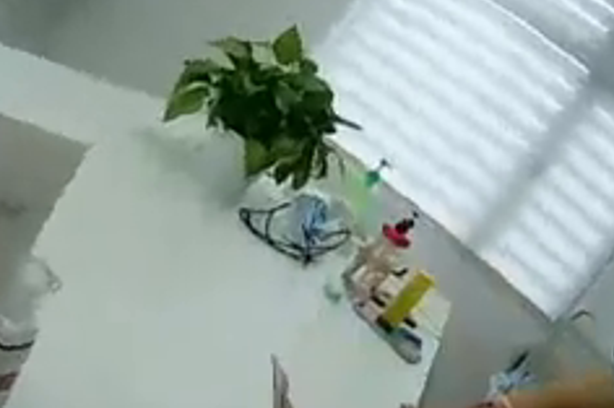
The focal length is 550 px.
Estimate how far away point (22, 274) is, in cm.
26.7
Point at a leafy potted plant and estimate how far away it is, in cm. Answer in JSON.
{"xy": [266, 94], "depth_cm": 102.9}
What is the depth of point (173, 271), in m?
0.687
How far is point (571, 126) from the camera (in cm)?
220.4
